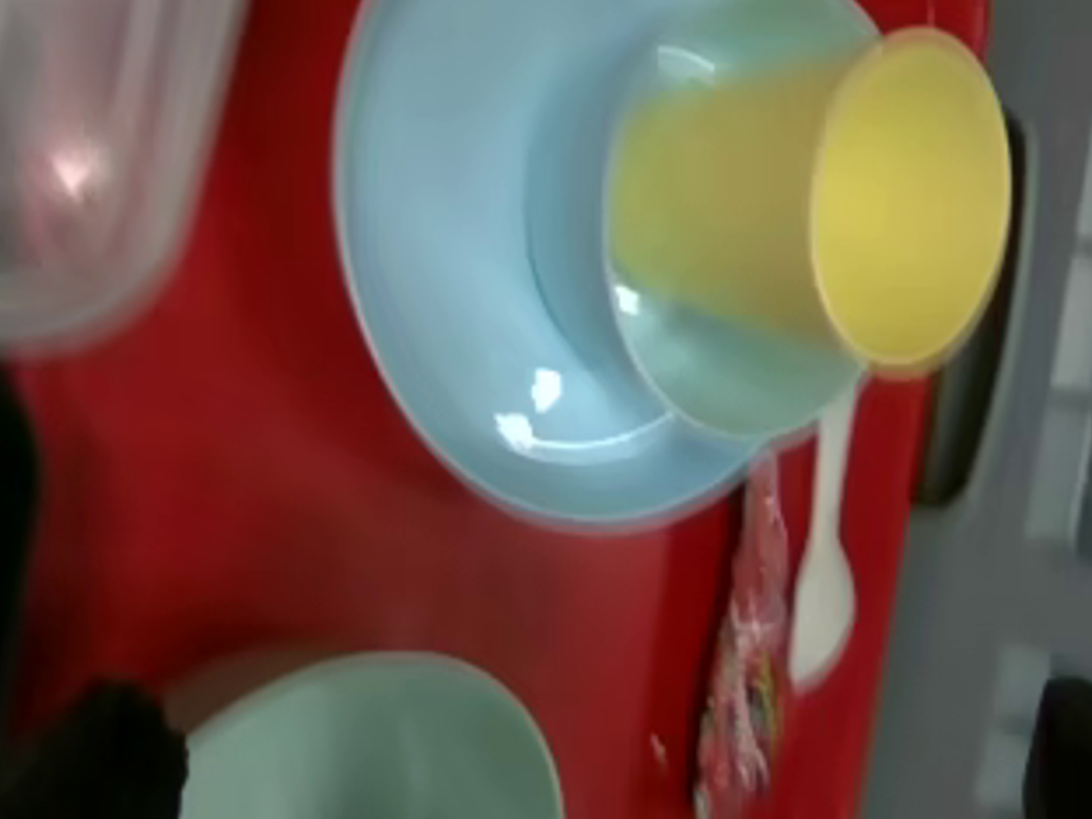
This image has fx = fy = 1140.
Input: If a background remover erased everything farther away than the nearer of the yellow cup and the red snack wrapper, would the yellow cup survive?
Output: yes
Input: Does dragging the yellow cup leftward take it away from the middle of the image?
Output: no
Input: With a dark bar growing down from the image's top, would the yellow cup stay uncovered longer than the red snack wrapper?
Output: no
